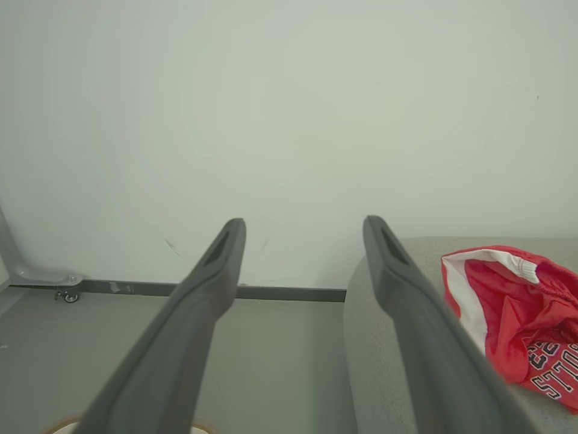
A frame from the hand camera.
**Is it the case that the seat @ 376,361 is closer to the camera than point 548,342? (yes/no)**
No

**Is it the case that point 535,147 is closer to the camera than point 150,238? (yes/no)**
Yes

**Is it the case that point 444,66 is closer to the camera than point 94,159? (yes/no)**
Yes

